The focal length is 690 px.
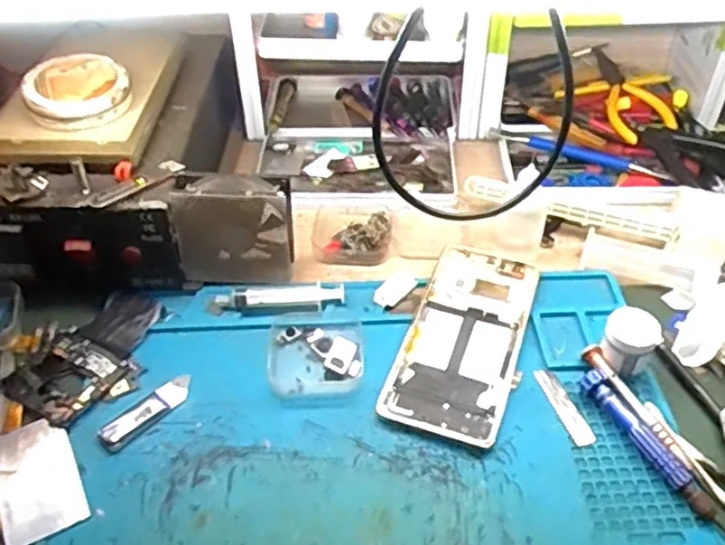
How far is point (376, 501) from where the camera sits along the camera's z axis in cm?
40.0

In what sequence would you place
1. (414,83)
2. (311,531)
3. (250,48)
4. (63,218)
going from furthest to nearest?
(414,83) > (250,48) > (63,218) > (311,531)

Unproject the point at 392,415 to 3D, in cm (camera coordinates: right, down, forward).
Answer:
(1.9, 8.9, 43.4)

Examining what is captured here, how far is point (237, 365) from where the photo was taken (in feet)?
1.53

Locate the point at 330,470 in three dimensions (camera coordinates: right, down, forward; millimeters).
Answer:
(-19, 119, 417)

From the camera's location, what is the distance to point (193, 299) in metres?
0.51

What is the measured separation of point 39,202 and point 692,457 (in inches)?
17.76

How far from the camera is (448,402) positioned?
44.0cm

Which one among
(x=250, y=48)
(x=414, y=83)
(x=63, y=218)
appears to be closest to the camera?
(x=63, y=218)

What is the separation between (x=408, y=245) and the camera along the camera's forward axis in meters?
0.57

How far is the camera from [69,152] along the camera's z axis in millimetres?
487

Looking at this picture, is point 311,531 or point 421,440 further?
point 421,440

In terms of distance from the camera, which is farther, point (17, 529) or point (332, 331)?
point (332, 331)

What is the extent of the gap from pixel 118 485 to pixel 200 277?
17.1cm

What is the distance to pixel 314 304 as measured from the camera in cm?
50.3

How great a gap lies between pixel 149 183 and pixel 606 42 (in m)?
0.47

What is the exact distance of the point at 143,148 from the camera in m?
0.50

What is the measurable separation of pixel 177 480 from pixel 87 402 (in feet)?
0.29

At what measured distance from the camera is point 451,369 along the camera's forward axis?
18.00 inches

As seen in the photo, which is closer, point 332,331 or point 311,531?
point 311,531

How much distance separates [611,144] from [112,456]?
493 mm

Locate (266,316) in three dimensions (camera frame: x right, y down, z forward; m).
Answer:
(-0.069, 0.032, 0.497)

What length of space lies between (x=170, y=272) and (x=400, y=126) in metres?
0.26
